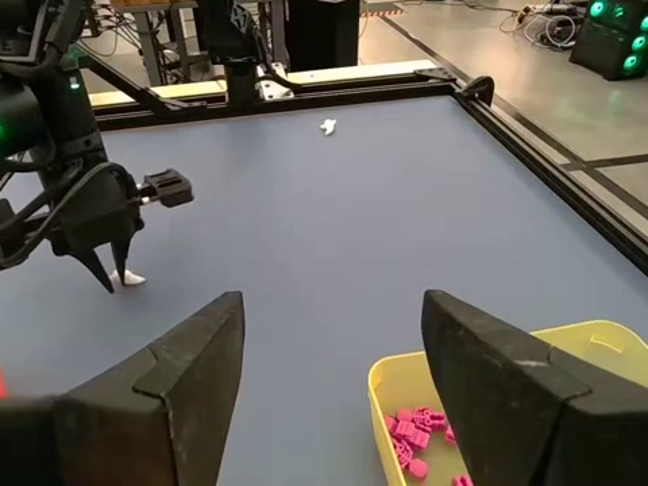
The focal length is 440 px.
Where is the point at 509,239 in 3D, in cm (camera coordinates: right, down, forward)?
(19.8, -0.4, 48.6)

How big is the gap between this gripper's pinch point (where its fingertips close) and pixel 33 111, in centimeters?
27.1

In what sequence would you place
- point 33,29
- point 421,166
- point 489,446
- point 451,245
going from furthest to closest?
point 421,166 → point 451,245 → point 33,29 → point 489,446

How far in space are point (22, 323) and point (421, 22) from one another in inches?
173.62

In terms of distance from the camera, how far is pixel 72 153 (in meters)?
0.316

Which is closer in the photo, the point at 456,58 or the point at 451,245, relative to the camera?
the point at 451,245

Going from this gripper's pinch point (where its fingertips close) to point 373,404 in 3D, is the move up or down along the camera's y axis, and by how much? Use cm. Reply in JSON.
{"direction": "down", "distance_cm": 8.5}

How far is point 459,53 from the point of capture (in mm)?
3423

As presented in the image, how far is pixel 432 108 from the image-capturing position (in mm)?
742

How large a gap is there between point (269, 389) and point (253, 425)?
32 mm

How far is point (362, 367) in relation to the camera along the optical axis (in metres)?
0.364

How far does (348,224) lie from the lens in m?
0.509

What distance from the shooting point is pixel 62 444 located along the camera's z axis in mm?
34

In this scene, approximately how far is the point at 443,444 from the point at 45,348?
1.126 feet

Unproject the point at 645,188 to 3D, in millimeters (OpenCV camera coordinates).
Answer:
(1393, -237, 1994)

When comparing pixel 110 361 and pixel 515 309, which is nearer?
pixel 110 361

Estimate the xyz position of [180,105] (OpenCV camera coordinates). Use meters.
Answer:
(-0.244, -0.232, 0.726)

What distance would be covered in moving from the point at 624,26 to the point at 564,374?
11.839 ft

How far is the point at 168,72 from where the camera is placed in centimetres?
268.1

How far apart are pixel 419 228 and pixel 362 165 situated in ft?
0.486

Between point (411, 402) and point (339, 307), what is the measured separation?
11.8 cm

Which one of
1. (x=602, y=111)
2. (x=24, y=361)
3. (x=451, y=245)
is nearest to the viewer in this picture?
(x=24, y=361)

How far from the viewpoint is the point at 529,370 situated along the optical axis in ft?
0.229

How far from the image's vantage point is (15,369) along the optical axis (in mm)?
361

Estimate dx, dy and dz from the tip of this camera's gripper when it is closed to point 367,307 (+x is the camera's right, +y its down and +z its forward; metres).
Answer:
(0.038, 0.042, 0.304)

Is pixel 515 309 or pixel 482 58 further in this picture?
pixel 482 58

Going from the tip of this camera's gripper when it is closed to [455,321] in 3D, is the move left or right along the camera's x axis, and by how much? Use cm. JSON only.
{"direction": "right", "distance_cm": 2.4}
